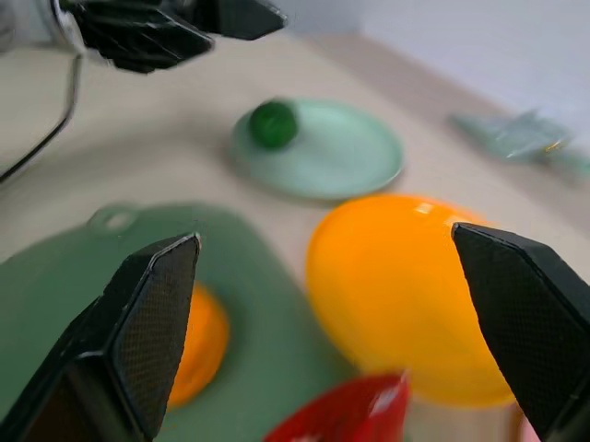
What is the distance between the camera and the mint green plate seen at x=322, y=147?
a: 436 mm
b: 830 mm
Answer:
a
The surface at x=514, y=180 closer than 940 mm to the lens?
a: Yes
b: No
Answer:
a
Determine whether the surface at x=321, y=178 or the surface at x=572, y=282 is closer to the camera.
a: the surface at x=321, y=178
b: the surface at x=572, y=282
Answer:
b
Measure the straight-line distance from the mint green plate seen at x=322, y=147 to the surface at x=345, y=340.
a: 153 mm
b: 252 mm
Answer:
b
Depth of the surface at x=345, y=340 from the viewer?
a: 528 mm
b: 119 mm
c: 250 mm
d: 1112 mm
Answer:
c
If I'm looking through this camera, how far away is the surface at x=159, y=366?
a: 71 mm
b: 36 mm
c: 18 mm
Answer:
a
